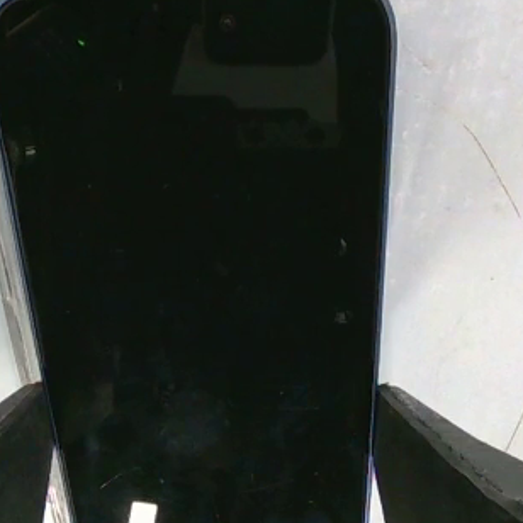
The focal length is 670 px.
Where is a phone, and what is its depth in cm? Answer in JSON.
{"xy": [196, 121], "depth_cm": 12.2}
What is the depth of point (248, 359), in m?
0.141
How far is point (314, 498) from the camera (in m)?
0.153
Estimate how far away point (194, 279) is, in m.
0.134
